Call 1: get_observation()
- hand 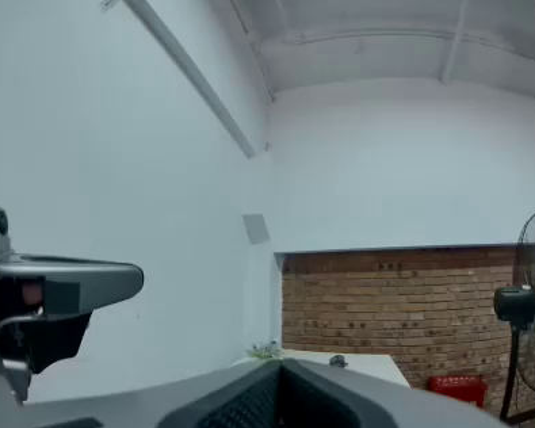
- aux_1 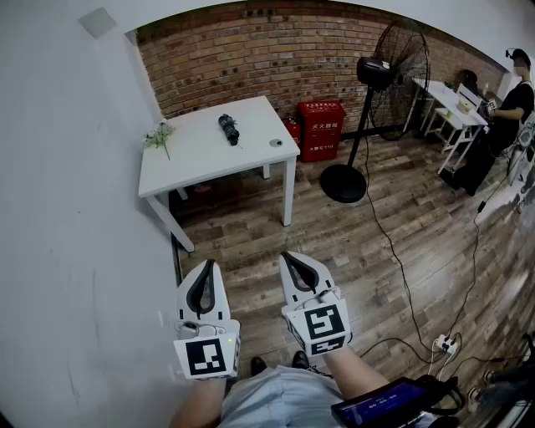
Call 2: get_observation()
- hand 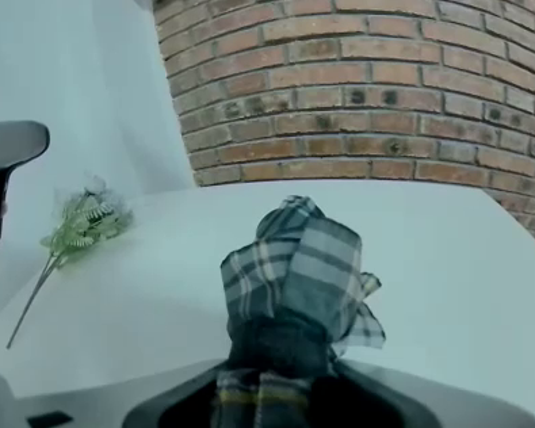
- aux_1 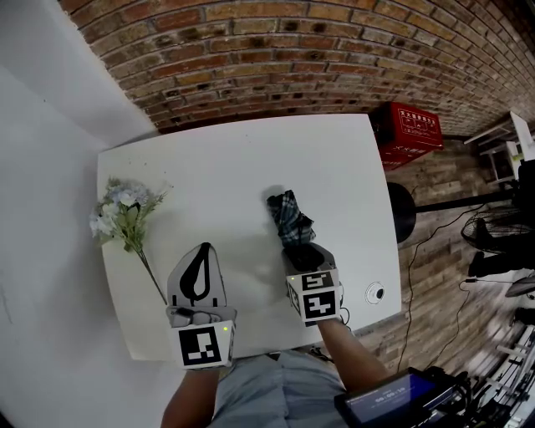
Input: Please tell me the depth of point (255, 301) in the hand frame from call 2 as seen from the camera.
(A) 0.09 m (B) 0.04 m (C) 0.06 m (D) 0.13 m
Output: (A)
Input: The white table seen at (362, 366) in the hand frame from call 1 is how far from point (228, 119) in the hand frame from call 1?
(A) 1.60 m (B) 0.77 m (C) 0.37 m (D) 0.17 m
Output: (A)
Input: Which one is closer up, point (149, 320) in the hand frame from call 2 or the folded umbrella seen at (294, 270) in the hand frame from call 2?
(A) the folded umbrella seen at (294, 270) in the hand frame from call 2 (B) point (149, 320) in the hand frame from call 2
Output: (A)
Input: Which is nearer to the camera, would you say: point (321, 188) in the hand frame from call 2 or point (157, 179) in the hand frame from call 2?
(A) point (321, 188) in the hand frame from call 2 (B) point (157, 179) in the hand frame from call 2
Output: (A)
